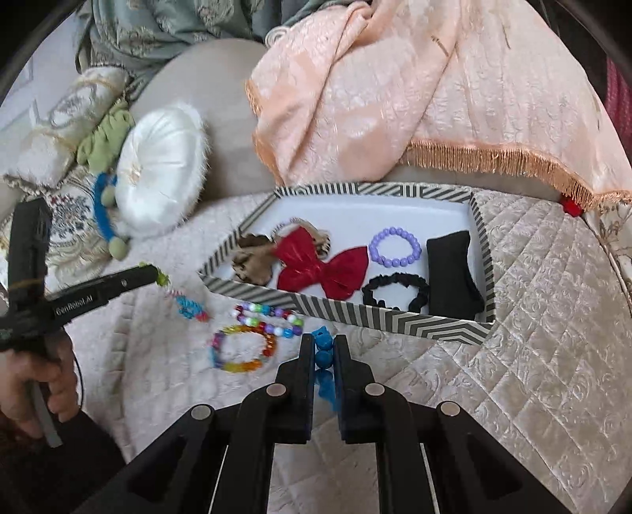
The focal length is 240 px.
| depth of the surface at column 215, row 219 | 50.0 cm |
| nearer item, the surface at column 285, row 201 vs the surface at column 467, row 267 | The surface at column 467, row 267 |
| depth order the surface at column 226, row 167 vs the surface at column 305, row 312 - farther | The surface at column 226, row 167 |
| the surface at column 219, row 328 range from camera | 26.3 cm |
| measured depth of the surface at column 401, row 78 | 29.0 cm |
| Euclidean the surface at column 285, row 201–the surface at column 467, row 267 | 33.5 cm |
| distance between the surface at column 215, row 219 and the surface at column 219, row 328 | 32.7 cm |
